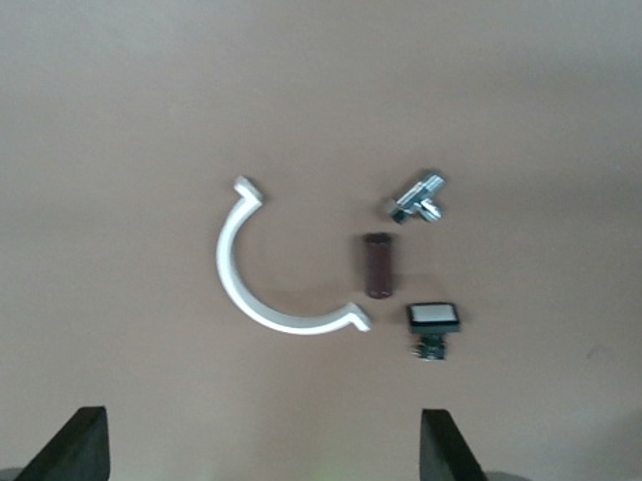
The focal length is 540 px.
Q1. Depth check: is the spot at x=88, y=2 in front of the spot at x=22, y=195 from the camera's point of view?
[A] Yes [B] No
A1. [A]

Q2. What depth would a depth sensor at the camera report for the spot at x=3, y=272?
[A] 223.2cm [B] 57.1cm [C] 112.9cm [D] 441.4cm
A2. [B]

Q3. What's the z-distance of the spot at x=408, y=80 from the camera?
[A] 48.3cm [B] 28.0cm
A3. [A]

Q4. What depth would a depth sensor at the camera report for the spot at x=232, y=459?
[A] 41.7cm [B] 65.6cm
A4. [B]

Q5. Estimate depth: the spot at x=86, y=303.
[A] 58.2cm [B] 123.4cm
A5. [A]

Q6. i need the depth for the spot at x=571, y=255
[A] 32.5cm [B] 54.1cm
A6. [B]

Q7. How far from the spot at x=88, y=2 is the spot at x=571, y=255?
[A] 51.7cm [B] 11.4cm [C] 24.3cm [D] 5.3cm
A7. [A]

